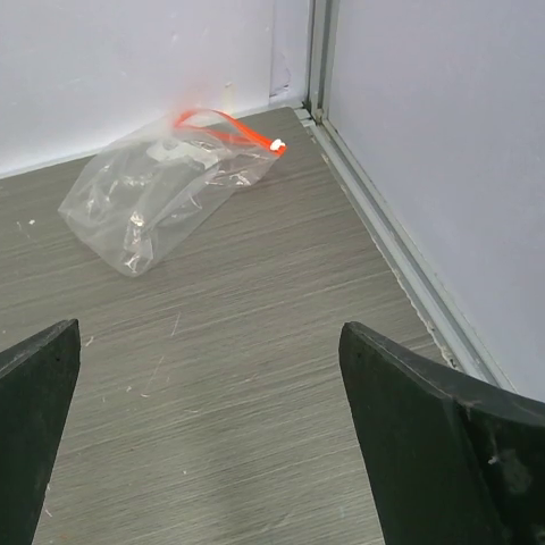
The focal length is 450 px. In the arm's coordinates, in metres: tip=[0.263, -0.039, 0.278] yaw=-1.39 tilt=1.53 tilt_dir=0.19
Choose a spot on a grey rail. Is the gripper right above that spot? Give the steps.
Grey rail: at (402, 256)
Going straight down, the gripper lands at: (251, 498)
Offset right in the picture ≈ 0.175 m
Offset up in the picture ≈ 0.234 m
Picture right, in the arm's axes = (cos(yaw), sin(yaw)) = (cos(-1.39), sin(-1.39)) = (0.180, -0.984)
Picture up, in the arm's axes = (-sin(yaw), cos(yaw)) = (0.984, 0.180)
Move = offset right × picture right + offset up × picture up = 0.175 × (0.180, -0.984) + 0.234 × (0.984, 0.180) = (0.262, -0.130) m
Goal = tip + move = (0.263, -0.039) + (0.262, -0.130) = (0.525, -0.169) m
Length of the move = √(0.262² + (-0.130)²) = 0.292 m
Lined up (within 0.02 m)? 0.292 ≥ 0.02, so no
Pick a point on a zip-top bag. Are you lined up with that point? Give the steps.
Zip-top bag: at (154, 202)
Going straight down, the gripper lands at: (251, 498)
Offset right in the picture ≈ -0.102 m
Offset up in the picture ≈ 0.335 m
Picture right, in the arm's axes = (cos(yaw), sin(yaw)) = (cos(-1.39), sin(-1.39)) = (0.180, -0.984)
Picture up, in the arm's axes = (-sin(yaw), cos(yaw)) = (0.984, 0.180)
Move = offset right × picture right + offset up × picture up = -0.102 × (0.180, -0.984) + 0.335 × (0.984, 0.180) = (0.311, 0.161) m
Goal = tip + move = (0.263, -0.039) + (0.311, 0.161) = (0.574, 0.122) m
Length of the move = √(0.311² + 0.161²) = 0.350 m
Lined up (within 0.02 m)? 0.350 ≥ 0.02, so no
